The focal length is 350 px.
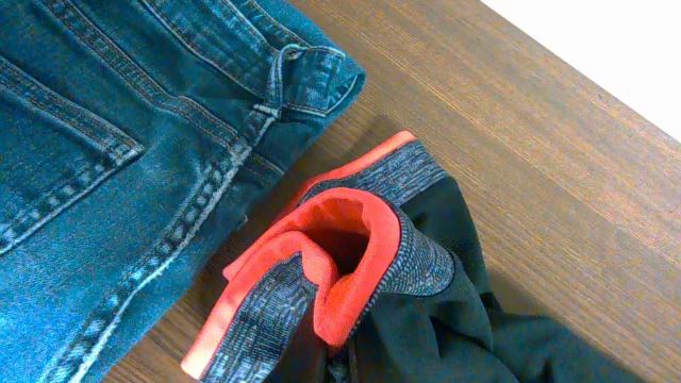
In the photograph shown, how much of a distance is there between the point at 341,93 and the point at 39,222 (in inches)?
7.83

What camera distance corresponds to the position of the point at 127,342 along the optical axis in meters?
0.151

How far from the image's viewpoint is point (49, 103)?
0.164 m

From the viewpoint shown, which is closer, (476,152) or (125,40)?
(125,40)

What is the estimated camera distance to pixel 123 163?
0.156 metres

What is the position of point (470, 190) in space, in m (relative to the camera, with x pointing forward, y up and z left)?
(0.277, 0.001, -0.104)

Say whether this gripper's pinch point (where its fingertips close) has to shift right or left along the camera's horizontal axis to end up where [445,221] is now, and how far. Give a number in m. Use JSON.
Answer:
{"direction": "right", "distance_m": 0.070}

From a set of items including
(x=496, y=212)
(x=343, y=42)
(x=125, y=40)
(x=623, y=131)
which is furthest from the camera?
(x=623, y=131)

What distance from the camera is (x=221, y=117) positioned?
17.5 centimetres

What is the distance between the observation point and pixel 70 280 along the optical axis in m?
0.134

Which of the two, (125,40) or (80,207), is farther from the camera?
(125,40)

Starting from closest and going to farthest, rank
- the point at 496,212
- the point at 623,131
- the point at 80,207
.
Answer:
the point at 80,207 < the point at 496,212 < the point at 623,131

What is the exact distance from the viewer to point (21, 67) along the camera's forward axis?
0.544ft

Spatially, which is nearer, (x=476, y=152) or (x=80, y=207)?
(x=80, y=207)

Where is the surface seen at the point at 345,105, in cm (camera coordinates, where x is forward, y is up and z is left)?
(26.7, 6.7, -0.3)

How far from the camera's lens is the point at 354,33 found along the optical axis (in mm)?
306

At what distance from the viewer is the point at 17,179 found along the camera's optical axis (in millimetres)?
145

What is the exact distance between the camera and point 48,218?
14.1cm

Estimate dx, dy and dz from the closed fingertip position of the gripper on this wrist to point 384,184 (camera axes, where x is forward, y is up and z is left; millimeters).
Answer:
(126, 39, -28)

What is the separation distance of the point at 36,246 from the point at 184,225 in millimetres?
54

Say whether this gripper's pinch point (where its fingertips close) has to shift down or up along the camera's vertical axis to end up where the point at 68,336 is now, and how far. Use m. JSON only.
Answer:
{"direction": "down", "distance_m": 0.022}

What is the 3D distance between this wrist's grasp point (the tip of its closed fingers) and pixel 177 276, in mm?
100

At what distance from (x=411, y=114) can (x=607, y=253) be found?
0.203 meters

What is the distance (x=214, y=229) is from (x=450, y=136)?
209 mm

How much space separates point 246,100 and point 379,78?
14.0 cm

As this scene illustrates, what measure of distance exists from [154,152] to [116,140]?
0.019 meters

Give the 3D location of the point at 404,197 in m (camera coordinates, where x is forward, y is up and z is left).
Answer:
(0.224, -0.003, -0.041)
